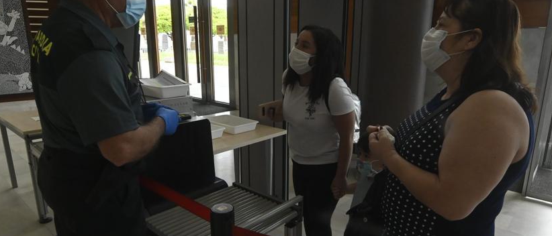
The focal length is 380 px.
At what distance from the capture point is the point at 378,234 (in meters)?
1.28

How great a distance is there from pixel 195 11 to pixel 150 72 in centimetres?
241

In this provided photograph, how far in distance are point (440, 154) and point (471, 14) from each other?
38 cm

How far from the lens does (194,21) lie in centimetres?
714

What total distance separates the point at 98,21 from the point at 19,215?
8.52 feet

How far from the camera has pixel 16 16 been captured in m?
7.53

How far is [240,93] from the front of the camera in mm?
2962

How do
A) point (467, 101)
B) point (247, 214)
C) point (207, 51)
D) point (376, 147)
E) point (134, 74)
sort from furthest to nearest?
point (207, 51), point (247, 214), point (134, 74), point (376, 147), point (467, 101)

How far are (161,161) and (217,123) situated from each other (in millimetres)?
960

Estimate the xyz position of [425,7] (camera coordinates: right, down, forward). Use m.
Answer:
(1.29, -0.96, 3.28)

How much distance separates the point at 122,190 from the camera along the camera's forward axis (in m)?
1.29

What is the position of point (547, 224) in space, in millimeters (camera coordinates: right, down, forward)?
(2151, 844, 2940)

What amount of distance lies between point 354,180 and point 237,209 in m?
2.33

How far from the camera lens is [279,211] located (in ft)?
5.28

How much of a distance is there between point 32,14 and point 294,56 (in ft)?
31.9

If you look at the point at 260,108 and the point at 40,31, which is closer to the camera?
the point at 40,31

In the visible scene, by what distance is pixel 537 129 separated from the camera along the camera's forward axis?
134 inches

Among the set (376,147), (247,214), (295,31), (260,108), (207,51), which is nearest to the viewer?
(376,147)

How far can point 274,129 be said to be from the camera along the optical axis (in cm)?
265

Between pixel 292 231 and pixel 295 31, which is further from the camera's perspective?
pixel 295 31

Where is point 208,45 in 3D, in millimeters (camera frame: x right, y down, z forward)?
(-1255, -1338, 7103)

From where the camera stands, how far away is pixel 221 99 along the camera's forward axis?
7.66 meters
